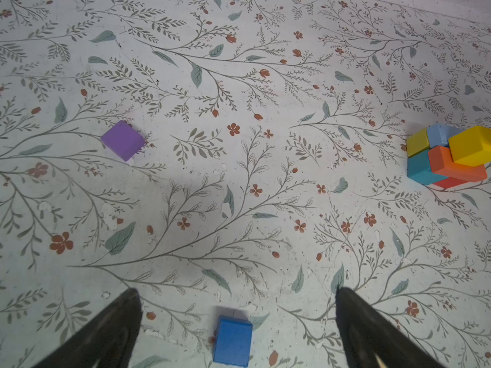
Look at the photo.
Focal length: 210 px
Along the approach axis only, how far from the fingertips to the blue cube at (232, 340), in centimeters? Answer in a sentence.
The blue cube at (232, 340) lies ahead of the gripper tips, along the gripper axis, by 3.9cm.

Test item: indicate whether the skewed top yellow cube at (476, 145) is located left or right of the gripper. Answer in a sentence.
Measured against the claw, the skewed top yellow cube at (476, 145) lies right.

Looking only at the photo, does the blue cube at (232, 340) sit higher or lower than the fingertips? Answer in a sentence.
In the photo, the blue cube at (232, 340) appears lower than the fingertips.

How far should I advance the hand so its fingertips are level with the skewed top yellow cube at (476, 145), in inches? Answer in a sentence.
The approach depth from the fingertips to the skewed top yellow cube at (476, 145) is about 6.2in.

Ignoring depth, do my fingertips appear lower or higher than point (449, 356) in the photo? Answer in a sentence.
The fingertips are higher in the photo.

